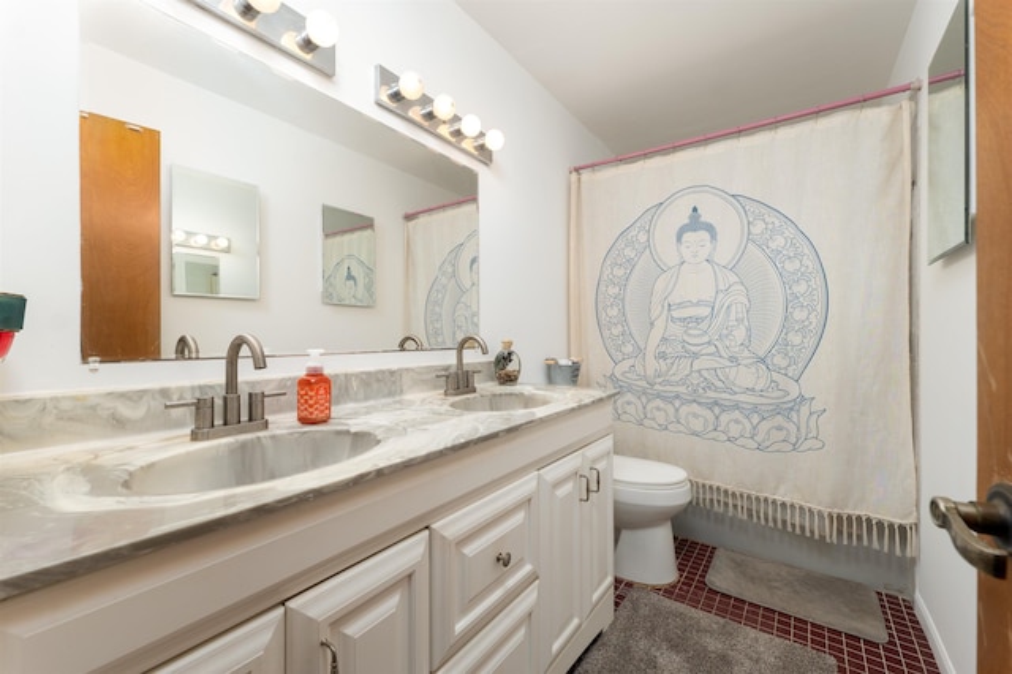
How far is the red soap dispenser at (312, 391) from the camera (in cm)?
104.0
